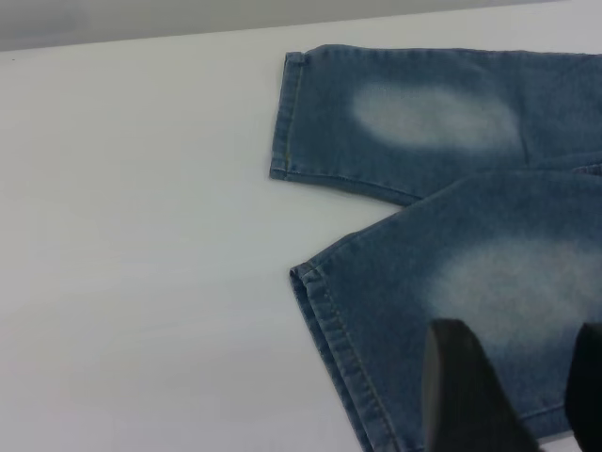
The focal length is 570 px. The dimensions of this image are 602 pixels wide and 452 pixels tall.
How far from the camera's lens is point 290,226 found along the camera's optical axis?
0.518 metres

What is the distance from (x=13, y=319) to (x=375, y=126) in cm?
37.3

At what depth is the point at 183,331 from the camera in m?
0.454

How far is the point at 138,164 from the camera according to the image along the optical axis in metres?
0.556

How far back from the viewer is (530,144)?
58.0cm

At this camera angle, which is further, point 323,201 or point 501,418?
point 323,201

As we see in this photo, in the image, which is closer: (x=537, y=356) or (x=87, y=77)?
(x=537, y=356)

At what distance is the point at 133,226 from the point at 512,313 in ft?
1.081

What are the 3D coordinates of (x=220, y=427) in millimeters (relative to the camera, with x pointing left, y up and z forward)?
(62, -138, 411)

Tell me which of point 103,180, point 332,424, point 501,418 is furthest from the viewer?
point 103,180

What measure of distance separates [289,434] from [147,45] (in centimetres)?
46.8

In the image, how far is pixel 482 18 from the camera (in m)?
0.713

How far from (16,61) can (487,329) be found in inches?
22.10

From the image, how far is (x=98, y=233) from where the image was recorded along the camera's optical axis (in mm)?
508

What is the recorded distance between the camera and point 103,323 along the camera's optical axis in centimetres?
45.7

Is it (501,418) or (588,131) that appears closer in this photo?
(501,418)

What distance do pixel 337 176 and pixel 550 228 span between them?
19.6cm

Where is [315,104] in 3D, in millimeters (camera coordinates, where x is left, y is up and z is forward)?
(-9, 136, 606)

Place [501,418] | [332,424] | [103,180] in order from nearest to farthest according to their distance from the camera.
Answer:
[501,418] < [332,424] < [103,180]

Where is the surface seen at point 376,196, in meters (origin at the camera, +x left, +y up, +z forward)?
(-0.065, 0.034, 0.538)

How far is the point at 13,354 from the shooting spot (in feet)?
1.441

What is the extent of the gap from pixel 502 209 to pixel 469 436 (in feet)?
1.540

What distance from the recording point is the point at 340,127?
0.586 metres
